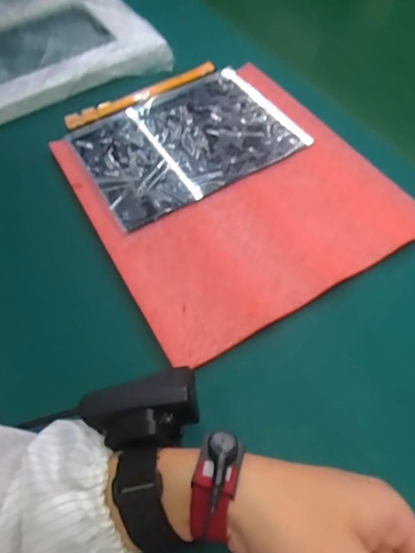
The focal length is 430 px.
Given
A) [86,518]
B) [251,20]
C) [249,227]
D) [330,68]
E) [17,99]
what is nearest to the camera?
[86,518]

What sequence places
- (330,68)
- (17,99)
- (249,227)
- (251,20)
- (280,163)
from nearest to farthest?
(249,227) → (280,163) → (17,99) → (251,20) → (330,68)

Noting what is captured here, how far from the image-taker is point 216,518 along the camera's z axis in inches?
8.44

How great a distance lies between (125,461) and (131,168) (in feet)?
1.053

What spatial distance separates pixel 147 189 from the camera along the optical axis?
437 millimetres

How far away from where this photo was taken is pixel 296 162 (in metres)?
0.447

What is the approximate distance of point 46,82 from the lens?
59.3cm

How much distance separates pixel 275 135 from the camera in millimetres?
468

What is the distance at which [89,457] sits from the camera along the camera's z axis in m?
0.239

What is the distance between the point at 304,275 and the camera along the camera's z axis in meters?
0.365

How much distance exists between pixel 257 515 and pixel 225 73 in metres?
0.500

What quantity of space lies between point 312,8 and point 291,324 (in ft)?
2.951

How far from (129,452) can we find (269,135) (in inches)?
14.19

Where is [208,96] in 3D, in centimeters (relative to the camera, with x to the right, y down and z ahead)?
(0.1, -22.0, 51.8)

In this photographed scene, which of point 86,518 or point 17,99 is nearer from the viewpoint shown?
point 86,518

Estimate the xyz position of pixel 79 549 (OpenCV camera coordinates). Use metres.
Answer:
(-0.065, 0.139, 0.216)

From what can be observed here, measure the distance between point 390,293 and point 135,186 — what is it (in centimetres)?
26.8

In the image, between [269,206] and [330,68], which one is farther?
[330,68]

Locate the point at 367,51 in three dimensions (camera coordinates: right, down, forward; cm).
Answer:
(39.5, -55.7, 105.2)

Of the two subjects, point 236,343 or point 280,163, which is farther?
point 280,163

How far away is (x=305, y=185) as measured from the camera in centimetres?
43.0

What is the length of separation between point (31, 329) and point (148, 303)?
0.950 ft

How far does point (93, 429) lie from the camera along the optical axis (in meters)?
0.256
